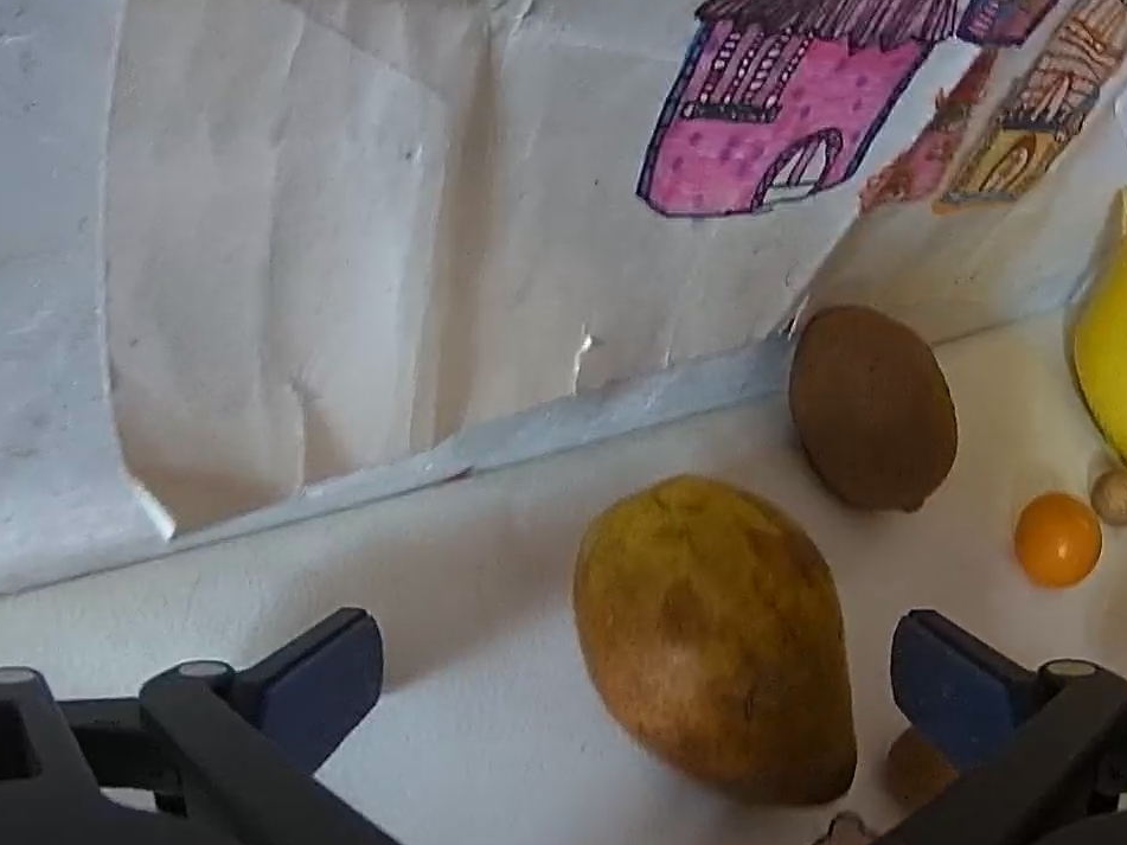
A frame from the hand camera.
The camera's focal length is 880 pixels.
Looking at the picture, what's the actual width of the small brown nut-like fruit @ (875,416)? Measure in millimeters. Width-wise, the small brown nut-like fruit @ (875,416) comes in at 49 mm.
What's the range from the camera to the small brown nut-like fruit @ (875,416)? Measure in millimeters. The estimated depth of the small brown nut-like fruit @ (875,416) from the camera is 250 mm.
